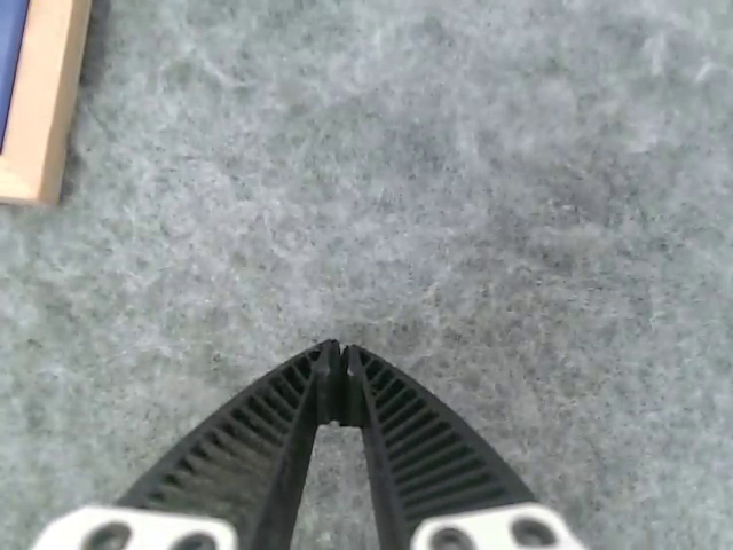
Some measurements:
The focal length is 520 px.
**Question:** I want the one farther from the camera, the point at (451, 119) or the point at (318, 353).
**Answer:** The point at (451, 119)

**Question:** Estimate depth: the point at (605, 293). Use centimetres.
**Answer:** 15 cm

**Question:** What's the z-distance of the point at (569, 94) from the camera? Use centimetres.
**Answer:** 15 cm

